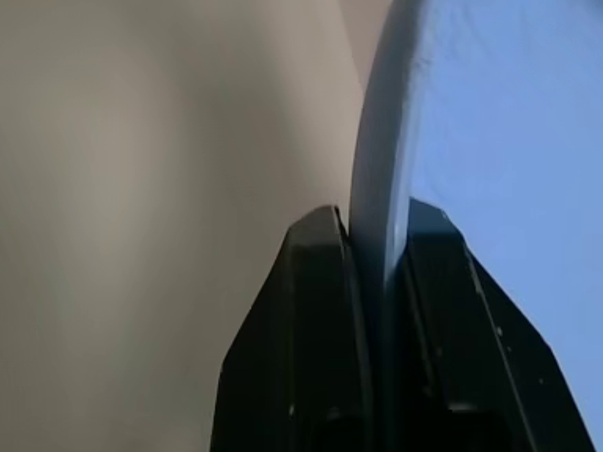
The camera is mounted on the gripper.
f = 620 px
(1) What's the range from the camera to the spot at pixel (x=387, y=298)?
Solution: about 2.9 inches
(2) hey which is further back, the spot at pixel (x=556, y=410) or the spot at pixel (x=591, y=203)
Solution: the spot at pixel (x=591, y=203)
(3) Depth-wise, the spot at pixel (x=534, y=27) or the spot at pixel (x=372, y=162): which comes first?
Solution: the spot at pixel (x=372, y=162)
